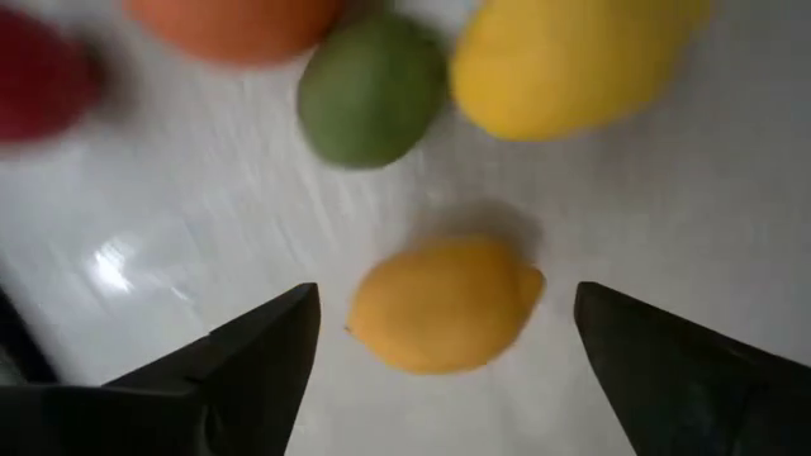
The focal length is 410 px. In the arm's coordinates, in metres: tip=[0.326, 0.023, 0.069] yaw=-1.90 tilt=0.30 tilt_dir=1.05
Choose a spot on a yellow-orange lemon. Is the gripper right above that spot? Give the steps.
Yellow-orange lemon: pixel (442, 304)
Going straight down, the gripper lands at: (465, 265)
Offset right in the image ≈ -0.006 m
Offset up in the image ≈ -0.011 m
Image right, in the arm's axes = (cos(yaw), sin(yaw)) = (cos(-1.90), sin(-1.90)) = (-0.323, -0.946)
Image up, in the arm's axes = (-sin(yaw), cos(yaw)) = (0.946, -0.323)
Move = offset right × image right + offset up × image up = -0.006 × (-0.323, -0.946) + (-0.011) × (0.946, -0.323) = (-0.008, 0.009) m
New position = tip + move = (0.326, 0.023) + (-0.008, 0.009) = (0.318, 0.032) m
Distance to move = √((-0.008)² + 0.009²) = 0.012 m
Lined up (within 0.02 m)? 0.012 < 0.02, so yes
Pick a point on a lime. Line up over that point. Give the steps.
Lime: pixel (369, 90)
Going straight down, the gripper lands at: (465, 265)
Offset right in the image ≈ -0.028 m
Offset up in the image ≈ 0.054 m
Image right, in the arm's axes = (cos(yaw), sin(yaw)) = (cos(-1.90), sin(-1.90)) = (-0.323, -0.946)
Image up, in the arm's axes = (-sin(yaw), cos(yaw)) = (0.946, -0.323)
Move = offset right × image right + offset up × image up = -0.028 × (-0.323, -0.946) + 0.054 × (0.946, -0.323) = (0.060, 0.009) m
New position = tip + move = (0.326, 0.023) + (0.060, 0.009) = (0.386, 0.032) m
Distance to move = √(0.060² + 0.009²) = 0.061 m
Lined up to begin with (within 0.02 m)? 0.061 ≥ 0.02, so no
